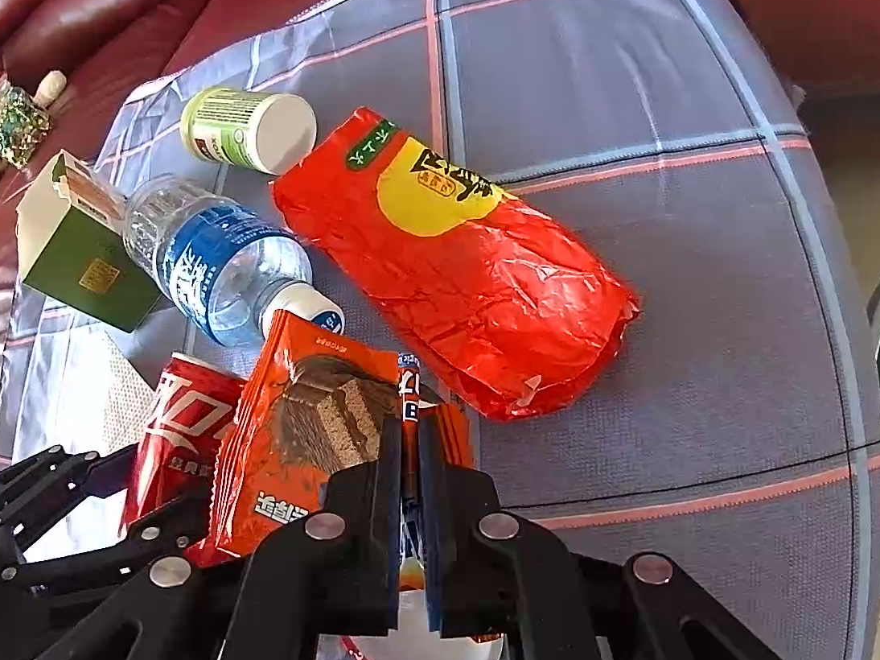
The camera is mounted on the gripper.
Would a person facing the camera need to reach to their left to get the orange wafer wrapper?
no
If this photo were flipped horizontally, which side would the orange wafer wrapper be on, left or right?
right
